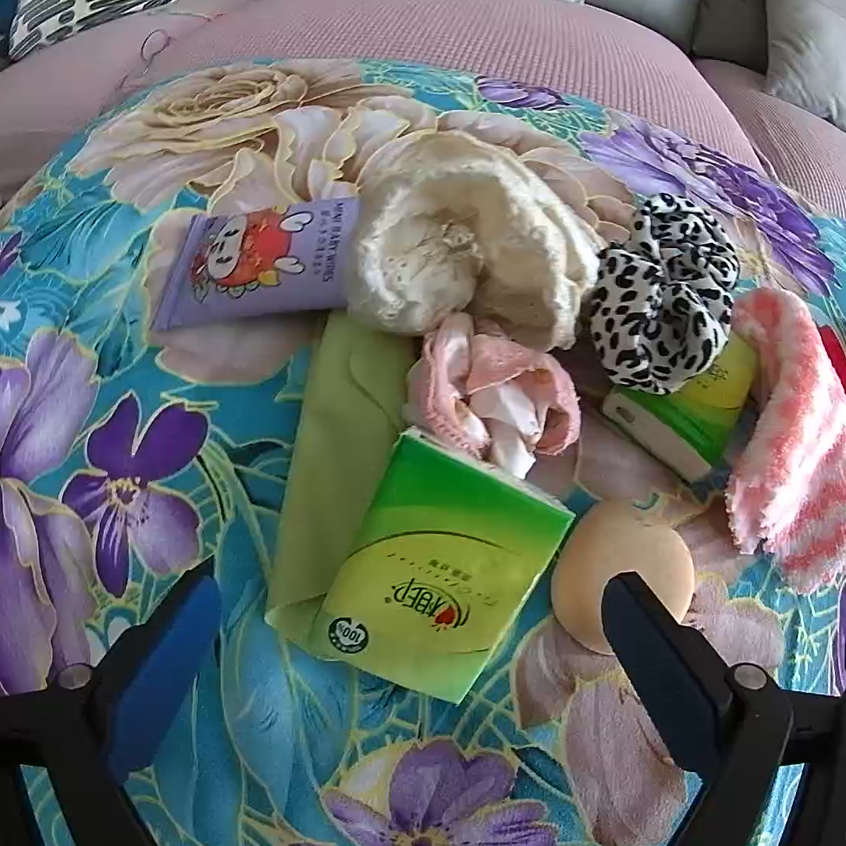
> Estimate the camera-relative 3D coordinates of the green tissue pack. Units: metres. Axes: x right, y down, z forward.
(0.011, 0.024, 0.113)
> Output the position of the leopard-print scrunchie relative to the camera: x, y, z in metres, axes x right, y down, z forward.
(0.082, -0.046, 0.133)
